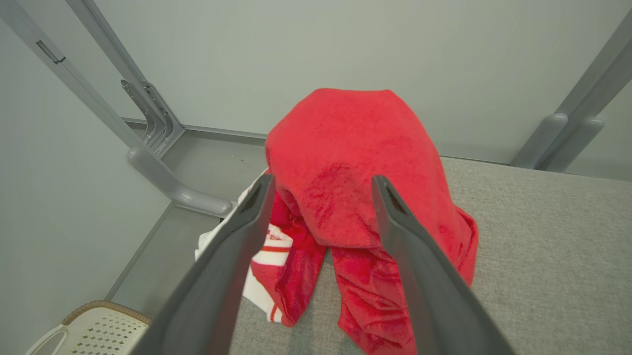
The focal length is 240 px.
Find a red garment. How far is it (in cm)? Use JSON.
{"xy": [346, 147], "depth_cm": 14.5}
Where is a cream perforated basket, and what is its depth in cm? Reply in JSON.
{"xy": [91, 333], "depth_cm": 41.7}
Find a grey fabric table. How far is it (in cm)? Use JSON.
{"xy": [542, 237], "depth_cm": 18.2}
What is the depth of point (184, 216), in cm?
64.2
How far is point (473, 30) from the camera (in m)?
0.374
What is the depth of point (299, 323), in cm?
17.0
